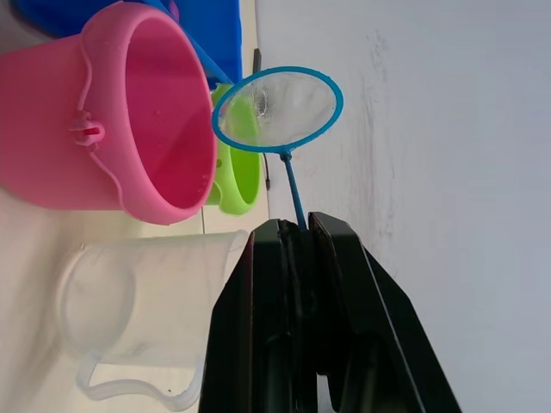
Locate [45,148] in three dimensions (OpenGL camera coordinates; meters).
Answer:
(-0.104, 0.025, -0.151)

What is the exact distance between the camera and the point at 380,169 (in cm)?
72.2

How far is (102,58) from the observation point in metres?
0.137

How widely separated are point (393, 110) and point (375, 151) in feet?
0.296

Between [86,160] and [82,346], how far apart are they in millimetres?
127

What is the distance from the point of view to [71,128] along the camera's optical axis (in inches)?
5.49

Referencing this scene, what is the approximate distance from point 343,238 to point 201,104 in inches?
6.68

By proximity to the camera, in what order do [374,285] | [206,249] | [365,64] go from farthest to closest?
[365,64]
[206,249]
[374,285]

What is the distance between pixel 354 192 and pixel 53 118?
65.1 cm

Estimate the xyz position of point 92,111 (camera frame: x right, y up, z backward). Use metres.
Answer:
(-0.075, 0.038, -0.137)

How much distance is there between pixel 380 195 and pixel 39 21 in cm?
65.2

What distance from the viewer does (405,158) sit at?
70.8 cm

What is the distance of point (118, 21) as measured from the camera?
0.464 feet

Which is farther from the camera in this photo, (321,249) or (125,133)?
(125,133)

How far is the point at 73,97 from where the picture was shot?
141mm

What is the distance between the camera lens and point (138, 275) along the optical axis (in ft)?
0.659

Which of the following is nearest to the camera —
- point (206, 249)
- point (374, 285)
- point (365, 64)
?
point (374, 285)

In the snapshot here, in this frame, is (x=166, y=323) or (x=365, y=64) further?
(x=365, y=64)

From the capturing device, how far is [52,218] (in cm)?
20.3

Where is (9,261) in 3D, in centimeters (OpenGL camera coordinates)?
(-14.2, -3.0, -17.7)

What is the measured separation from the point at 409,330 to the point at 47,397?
231 mm

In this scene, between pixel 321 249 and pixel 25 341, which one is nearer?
pixel 321 249

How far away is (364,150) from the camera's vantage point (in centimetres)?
72.4
